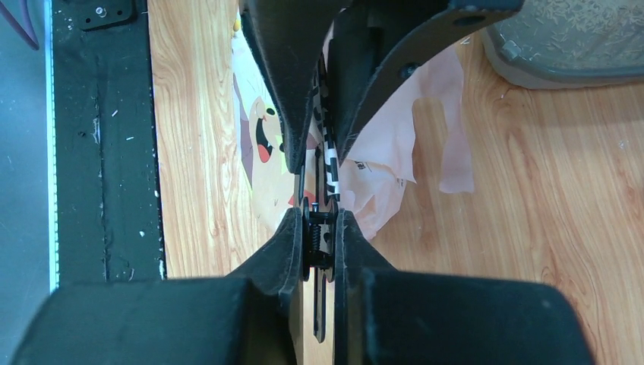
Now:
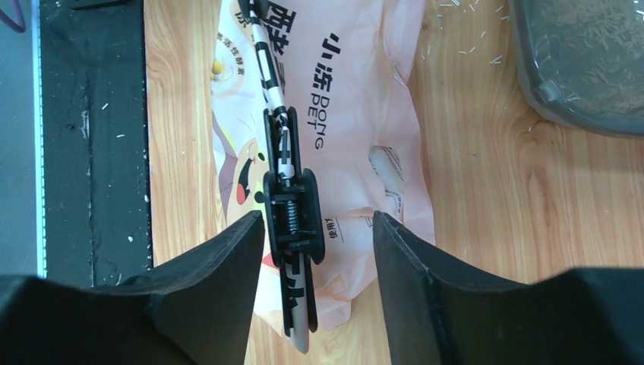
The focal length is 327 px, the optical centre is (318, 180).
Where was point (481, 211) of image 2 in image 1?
[470, 172]
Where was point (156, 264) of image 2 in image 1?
[170, 256]
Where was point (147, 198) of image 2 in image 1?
[157, 193]
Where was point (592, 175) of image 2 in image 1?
[562, 130]
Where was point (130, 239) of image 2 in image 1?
[141, 233]
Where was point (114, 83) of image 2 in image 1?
[123, 91]
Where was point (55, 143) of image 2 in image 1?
[67, 150]
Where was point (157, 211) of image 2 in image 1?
[167, 205]
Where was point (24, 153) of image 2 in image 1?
[37, 163]
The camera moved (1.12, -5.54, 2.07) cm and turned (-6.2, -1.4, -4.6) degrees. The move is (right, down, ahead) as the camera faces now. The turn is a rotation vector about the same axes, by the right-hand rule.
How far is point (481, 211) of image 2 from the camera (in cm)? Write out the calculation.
Match in image 1: (470, 172)
Lens distortion: small
Corrected for the turn = (470, 172) rotated by (6.2, 1.4, 4.6) degrees = (482, 149)
Parallax in y = 149 - 211 = -62 px
Pixels from centre = 149 - 180 = -31 px
Depth = (focal length · move down - pixels from centre · move ahead) / parallax = (327 · (-5.54) - (-31) · 2.07) / (-62) = (-1811.58 - (-64.17)) / (-62) = -1747.41 / (-62) = 28.2 cm
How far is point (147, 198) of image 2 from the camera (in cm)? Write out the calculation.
Match in image 1: (157, 193)
Lens distortion: small
Corrected for the turn = (157, 193) rotated by (6.2, 1.4, 4.6) degrees = (167, 145)
Parallax in y = 145 - 198 = -53 px
Pixels from centre = 145 - 180 = -35 px
Depth = (focal length · move down - pixels from centre · move ahead) / parallax = (327 · (-5.54) - (-35) · 2.07) / (-53) = (-1811.58 - (-72.45)) / (-53) = -1739.13 / (-53) = 32.8 cm
